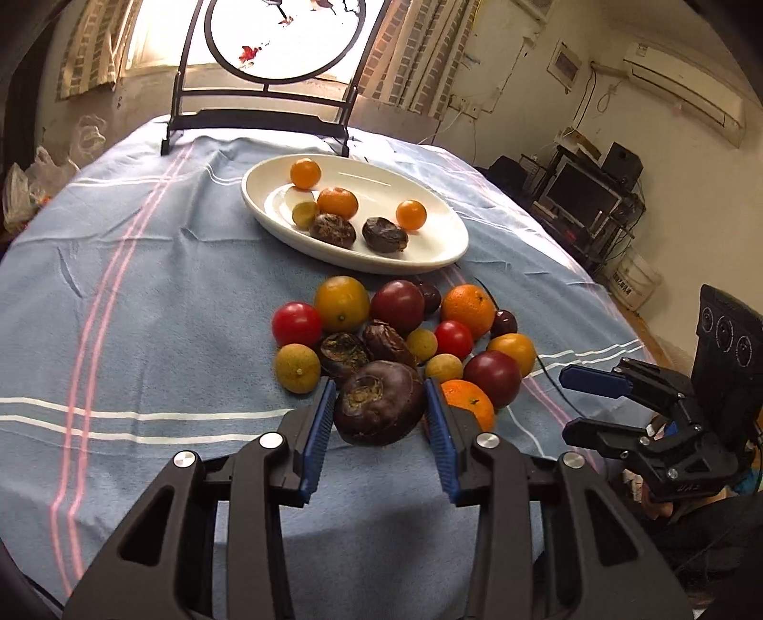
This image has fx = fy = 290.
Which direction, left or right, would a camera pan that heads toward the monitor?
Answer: right
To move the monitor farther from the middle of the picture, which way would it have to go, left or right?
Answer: right
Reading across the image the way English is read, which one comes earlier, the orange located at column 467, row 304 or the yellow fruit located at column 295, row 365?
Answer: the yellow fruit
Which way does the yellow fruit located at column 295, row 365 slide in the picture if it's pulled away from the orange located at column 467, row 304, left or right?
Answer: left
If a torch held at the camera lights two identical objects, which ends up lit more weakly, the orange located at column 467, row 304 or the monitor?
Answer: the monitor
